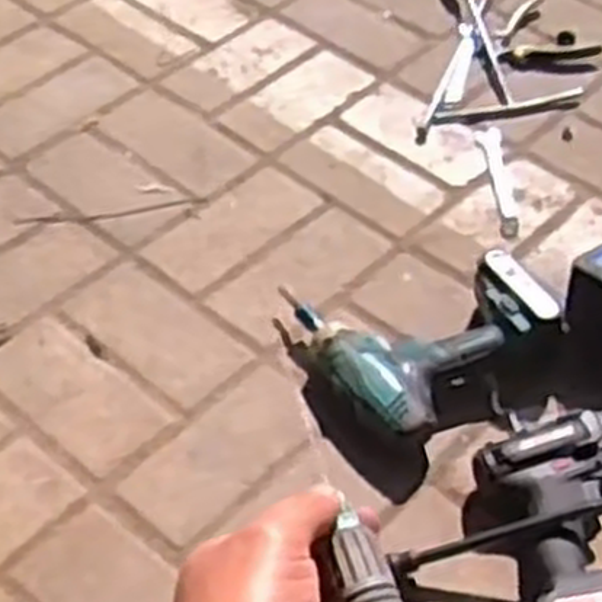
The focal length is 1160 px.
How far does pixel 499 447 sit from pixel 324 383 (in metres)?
0.174

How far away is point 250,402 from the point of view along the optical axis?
105.9 centimetres

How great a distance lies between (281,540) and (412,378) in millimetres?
595

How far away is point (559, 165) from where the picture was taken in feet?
4.086

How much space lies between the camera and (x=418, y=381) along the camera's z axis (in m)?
1.007

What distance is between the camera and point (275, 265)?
1.160 metres

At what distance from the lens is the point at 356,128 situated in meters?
1.291

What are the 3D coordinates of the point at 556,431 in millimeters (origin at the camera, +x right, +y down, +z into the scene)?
(211, 107, 950)

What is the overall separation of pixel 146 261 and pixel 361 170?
252 millimetres

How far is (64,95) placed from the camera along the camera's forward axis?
1.333m

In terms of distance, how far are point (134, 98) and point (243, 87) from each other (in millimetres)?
125

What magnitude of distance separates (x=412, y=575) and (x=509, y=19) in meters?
0.741

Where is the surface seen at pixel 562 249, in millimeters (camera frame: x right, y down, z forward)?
(262, -52, 1151)

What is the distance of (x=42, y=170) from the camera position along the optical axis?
4.128ft

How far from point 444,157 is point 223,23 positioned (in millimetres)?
359

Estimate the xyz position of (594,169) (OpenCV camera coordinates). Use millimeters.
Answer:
(317, -142, 1233)

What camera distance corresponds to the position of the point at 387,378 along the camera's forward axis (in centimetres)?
100.6

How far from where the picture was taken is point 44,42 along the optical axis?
140.4 cm
